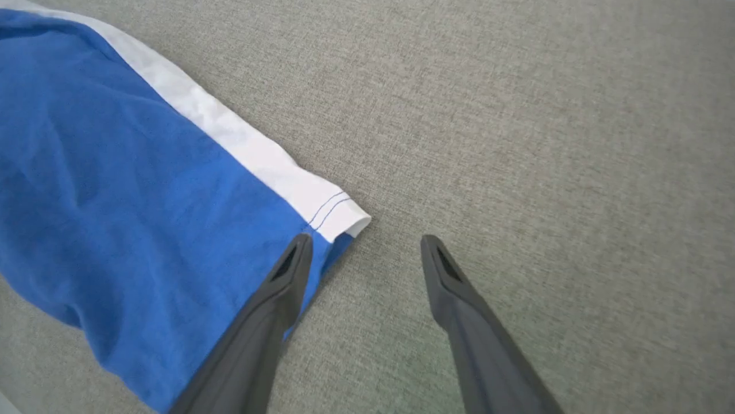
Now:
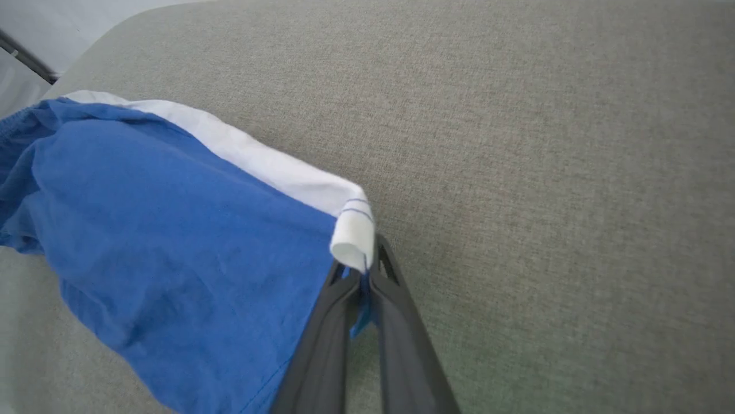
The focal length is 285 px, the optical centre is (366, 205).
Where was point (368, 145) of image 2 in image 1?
[377, 118]
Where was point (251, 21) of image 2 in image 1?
out of view
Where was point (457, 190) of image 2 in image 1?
[469, 186]
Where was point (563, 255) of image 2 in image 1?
[563, 268]
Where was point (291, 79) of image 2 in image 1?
[290, 17]
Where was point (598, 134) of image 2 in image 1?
[618, 145]
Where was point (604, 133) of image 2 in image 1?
[625, 145]
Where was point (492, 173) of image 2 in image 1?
[507, 173]
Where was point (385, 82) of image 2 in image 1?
[401, 41]
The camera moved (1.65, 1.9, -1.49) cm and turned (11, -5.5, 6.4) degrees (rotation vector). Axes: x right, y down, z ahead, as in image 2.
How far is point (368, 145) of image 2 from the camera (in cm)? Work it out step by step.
In image 1: (377, 118)
Lens distortion: small
Corrected for the turn = (377, 118) rotated by (-11, 5.5, -6.4) degrees = (397, 173)
Disparity in x = 397 - 368 = 29 px
Pixels from centre = 397 - 366 = 31 px
Depth = (focal length · move right - pixels from centre · move ahead) / disparity = (285 · 1.65 - 31 · (-1.49)) / 29 = (470.25 - (-46.19)) / 29 = 516.44 / 29 = 17.8 cm
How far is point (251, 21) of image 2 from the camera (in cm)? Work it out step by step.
In image 1: out of view, so can't triangulate
Depth ≈ 30.4 cm
